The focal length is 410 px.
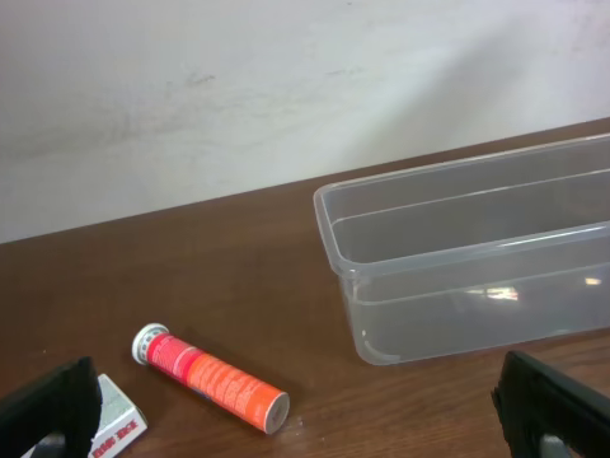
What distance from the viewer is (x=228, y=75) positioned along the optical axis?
55.2 centimetres

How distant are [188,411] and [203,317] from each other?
0.336 ft

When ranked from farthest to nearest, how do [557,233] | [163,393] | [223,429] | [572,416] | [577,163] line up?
1. [577,163]
2. [163,393]
3. [223,429]
4. [557,233]
5. [572,416]

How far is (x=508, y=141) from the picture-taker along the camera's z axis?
0.64m

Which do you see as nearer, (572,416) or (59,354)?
(572,416)

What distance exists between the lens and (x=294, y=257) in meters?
0.45

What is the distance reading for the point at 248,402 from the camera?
0.27 m

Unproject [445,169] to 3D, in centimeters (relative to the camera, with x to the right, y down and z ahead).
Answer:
(11.5, -4.8, 33.7)

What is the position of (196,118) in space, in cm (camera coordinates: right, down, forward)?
(-15.1, -15.2, 57.1)

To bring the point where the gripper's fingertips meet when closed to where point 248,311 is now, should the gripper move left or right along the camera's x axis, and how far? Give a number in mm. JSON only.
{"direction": "left", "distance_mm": 51}

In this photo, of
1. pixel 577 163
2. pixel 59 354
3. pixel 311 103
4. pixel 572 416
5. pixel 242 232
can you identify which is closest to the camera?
pixel 572 416

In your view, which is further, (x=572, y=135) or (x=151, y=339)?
(x=572, y=135)

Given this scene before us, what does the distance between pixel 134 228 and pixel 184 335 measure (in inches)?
10.62

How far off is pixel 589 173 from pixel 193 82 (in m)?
0.46

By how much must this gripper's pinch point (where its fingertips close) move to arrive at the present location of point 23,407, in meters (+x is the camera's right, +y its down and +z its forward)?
(-0.047, -0.003, -0.025)

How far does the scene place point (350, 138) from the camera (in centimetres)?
61.4

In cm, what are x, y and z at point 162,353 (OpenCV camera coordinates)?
(-11.0, 9.6, 31.7)

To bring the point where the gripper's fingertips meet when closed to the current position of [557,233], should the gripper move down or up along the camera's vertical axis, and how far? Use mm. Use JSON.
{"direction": "up", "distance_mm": 31}

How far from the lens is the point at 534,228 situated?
0.37 meters

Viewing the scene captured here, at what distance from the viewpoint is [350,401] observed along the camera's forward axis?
28.1cm

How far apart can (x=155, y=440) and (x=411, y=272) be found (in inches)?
8.05

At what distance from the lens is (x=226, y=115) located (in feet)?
1.89

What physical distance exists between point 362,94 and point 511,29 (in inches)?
8.91

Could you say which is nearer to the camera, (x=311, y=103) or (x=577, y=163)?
(x=577, y=163)

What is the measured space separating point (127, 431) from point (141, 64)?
443 mm

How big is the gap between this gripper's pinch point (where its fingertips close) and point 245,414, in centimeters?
19.7

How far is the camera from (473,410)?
0.855 feet
